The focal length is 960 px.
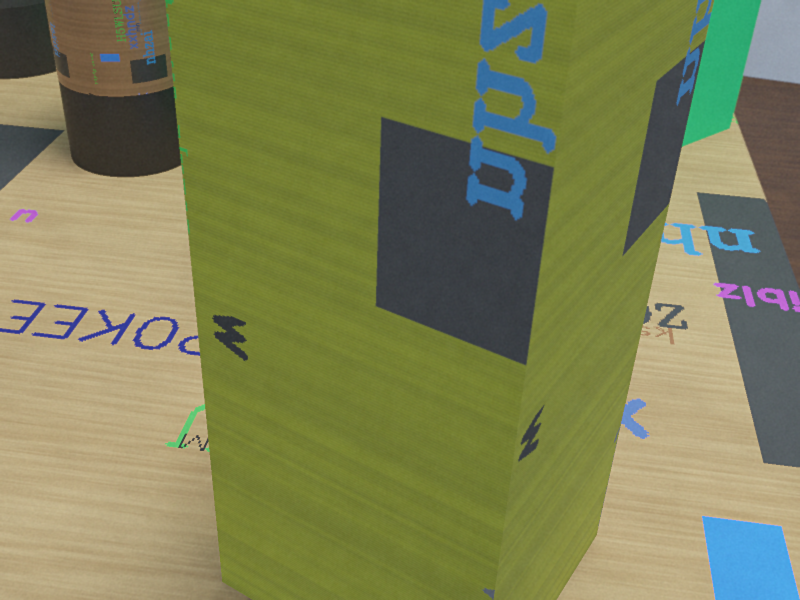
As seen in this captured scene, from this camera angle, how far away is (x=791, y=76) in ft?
9.161

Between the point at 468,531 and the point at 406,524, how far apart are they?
0.016 metres

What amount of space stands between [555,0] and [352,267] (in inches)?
2.52

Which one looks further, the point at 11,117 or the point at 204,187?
the point at 11,117

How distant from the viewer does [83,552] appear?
263mm

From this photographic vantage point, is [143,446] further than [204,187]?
Yes

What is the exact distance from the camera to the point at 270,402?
20.7 cm

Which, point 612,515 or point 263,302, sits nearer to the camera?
point 263,302

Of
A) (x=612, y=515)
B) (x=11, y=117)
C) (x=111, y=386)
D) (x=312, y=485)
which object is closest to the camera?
(x=312, y=485)

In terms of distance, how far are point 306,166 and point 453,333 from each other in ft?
0.129

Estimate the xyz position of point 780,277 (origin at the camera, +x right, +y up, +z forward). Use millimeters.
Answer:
(157, 9, 397)

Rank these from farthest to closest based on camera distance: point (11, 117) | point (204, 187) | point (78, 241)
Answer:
1. point (11, 117)
2. point (78, 241)
3. point (204, 187)

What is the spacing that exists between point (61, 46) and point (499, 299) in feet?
1.078

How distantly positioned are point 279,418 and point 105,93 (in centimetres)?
26.8

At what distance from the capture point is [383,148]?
0.158 meters

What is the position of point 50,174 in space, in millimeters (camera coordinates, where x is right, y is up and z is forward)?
(-163, 59, 448)

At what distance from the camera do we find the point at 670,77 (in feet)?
0.593

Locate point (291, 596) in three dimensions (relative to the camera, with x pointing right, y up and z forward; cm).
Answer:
(-2.7, -7.4, 24.0)

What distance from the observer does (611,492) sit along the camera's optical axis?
29.0cm

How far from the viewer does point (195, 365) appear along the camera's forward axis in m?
0.334

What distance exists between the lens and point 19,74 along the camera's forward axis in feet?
1.780

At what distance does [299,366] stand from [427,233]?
1.95 inches

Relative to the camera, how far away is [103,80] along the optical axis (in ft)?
1.384
